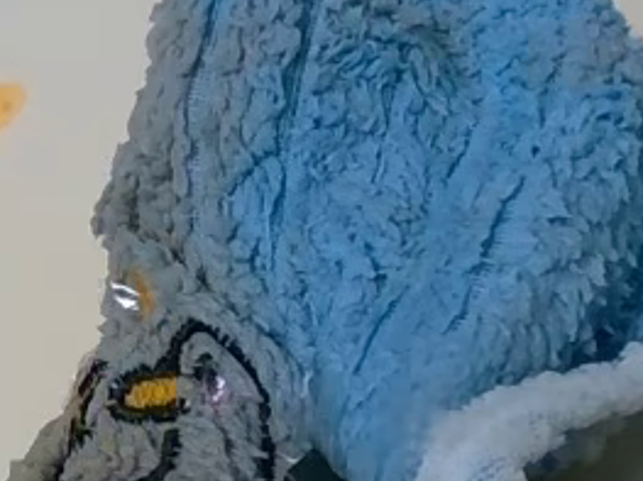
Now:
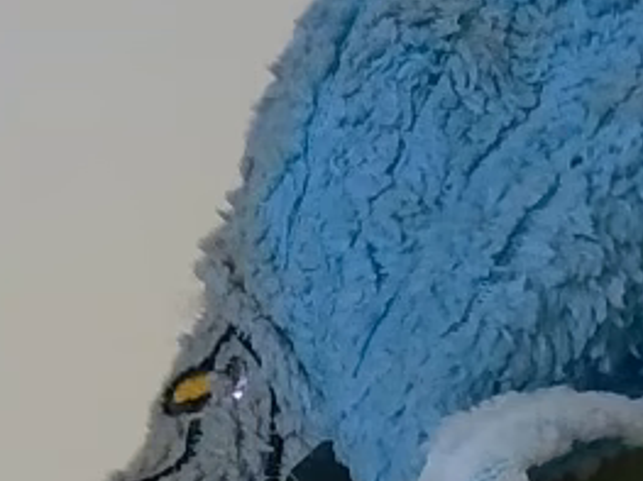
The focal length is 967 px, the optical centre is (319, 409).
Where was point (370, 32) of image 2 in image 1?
moved
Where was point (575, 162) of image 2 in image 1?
moved
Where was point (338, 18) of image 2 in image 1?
moved
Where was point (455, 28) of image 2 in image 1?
moved
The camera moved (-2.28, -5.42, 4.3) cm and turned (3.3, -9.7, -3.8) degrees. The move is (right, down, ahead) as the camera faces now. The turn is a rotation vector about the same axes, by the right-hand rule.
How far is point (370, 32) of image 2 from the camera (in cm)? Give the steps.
Match in image 1: it moved, so can't triangulate
Estimated depth ≈ 11.7 cm
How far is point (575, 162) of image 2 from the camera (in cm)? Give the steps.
Match in image 1: it moved, so can't triangulate
Estimated depth ≈ 10.6 cm
